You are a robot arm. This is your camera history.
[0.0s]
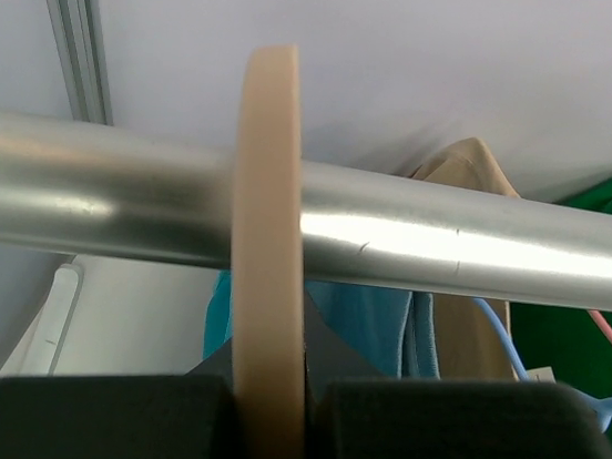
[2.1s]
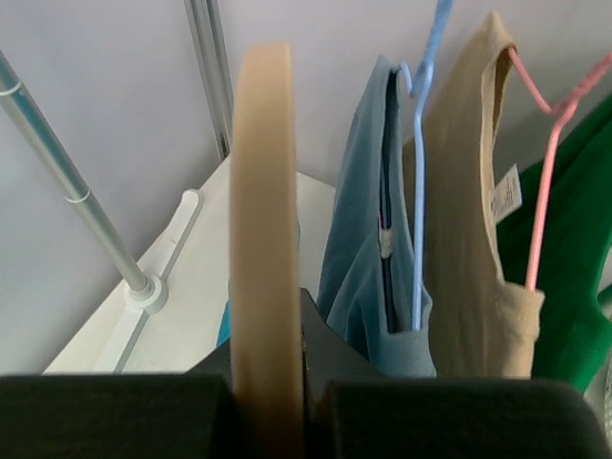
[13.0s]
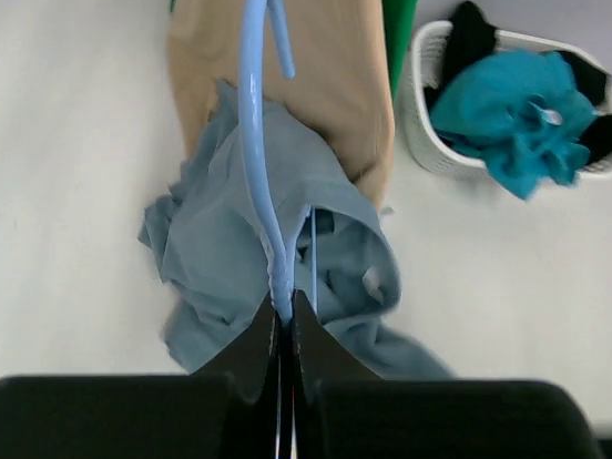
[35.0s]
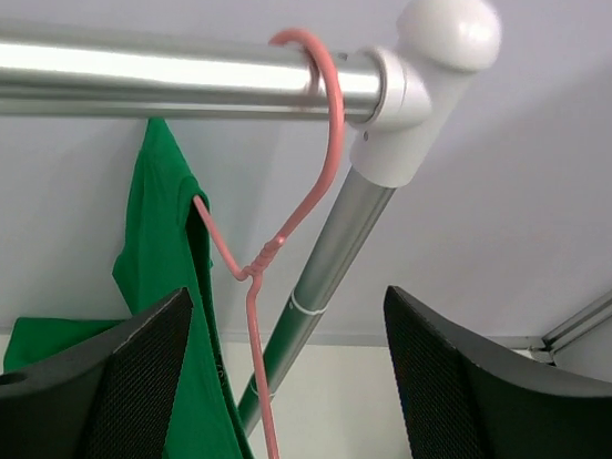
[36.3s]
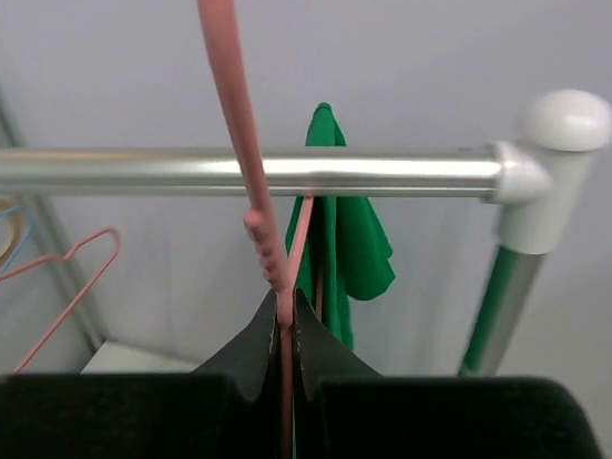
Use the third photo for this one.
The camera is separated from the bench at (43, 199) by 20.4 in.
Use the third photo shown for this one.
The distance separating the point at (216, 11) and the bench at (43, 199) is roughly 12.1 in.
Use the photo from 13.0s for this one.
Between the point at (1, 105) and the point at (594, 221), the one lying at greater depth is the point at (594, 221).
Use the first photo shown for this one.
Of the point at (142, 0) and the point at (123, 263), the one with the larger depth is the point at (123, 263).
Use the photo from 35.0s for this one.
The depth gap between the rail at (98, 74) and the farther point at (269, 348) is 7.3 in.
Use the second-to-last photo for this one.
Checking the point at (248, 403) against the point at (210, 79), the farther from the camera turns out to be the point at (248, 403).
